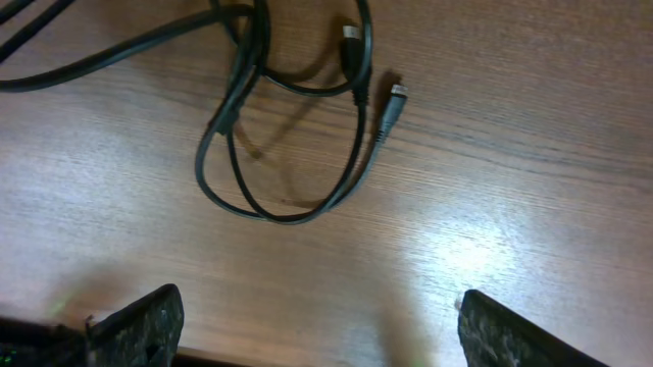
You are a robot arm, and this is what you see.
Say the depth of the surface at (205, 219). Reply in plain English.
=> 0.310 metres from the camera.
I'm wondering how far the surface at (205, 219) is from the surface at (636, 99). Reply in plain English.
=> About 0.349 metres.
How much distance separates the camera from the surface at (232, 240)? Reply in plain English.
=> Depth: 0.318 metres.
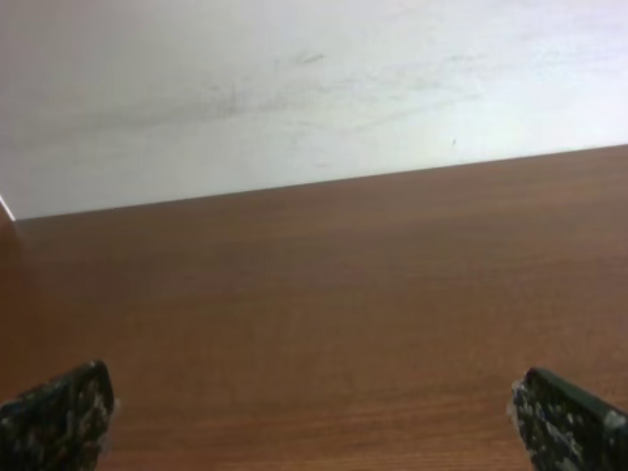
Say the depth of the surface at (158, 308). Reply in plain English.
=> 0.422 metres from the camera.
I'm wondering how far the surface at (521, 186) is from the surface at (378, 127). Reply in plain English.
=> About 0.201 metres.
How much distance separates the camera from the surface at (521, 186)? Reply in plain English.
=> Depth: 0.519 metres.
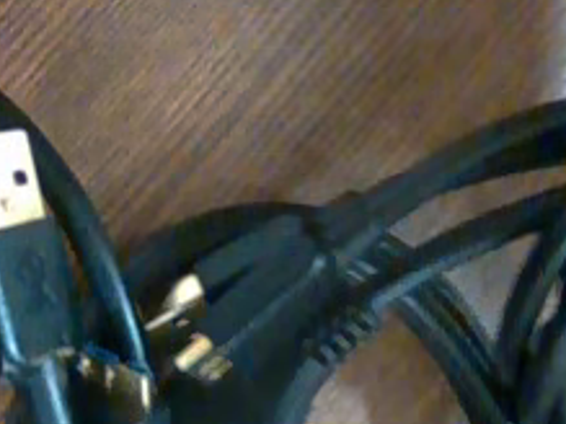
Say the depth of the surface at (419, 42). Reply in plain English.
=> 0.167 metres from the camera.
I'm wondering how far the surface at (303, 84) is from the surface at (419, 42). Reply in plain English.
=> About 0.025 metres.
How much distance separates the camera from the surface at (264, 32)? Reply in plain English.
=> Depth: 0.157 metres.
